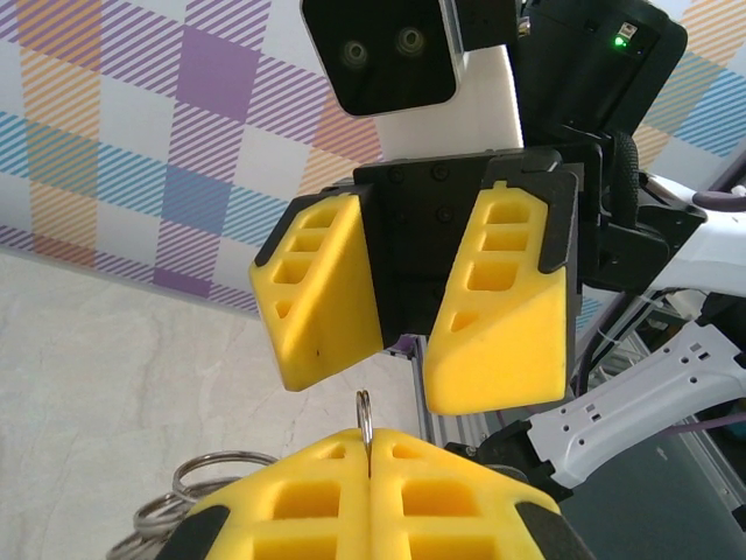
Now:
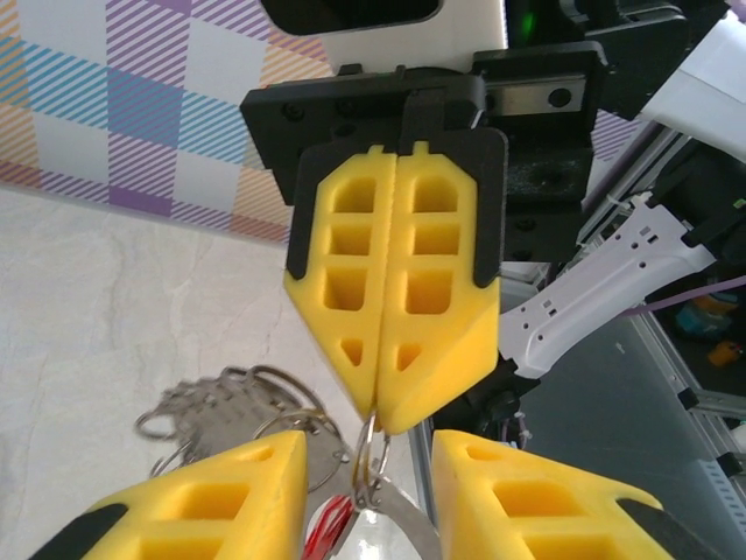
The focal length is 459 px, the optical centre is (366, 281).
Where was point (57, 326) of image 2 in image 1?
[91, 402]
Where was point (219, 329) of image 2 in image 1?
[245, 413]
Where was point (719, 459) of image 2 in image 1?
out of view
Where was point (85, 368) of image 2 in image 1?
[112, 446]
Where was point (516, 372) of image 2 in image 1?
[553, 477]
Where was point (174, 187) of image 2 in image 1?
[214, 270]
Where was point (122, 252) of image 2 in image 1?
[160, 331]
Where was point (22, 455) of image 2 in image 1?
[39, 537]
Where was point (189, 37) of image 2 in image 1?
[241, 141]
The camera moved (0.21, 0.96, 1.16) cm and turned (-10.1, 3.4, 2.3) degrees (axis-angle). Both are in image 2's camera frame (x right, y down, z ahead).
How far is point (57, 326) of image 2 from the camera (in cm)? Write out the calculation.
In image 1: (91, 402)
Lens distortion: small
Without the rotation = (91, 402) rotated by (10.1, -3.4, -2.3) degrees = (66, 333)
Disparity in x = 66 - 57 = 9 px, too small to triangulate
Depth ~ 47.5 cm
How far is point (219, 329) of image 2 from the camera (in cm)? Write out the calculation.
In image 1: (245, 413)
Lens distortion: small
Without the rotation = (245, 413) rotated by (10.1, -3.4, -2.3) degrees = (224, 335)
Disparity in y = 335 - 329 = 6 px, too small to triangulate
Depth ~ 54.3 cm
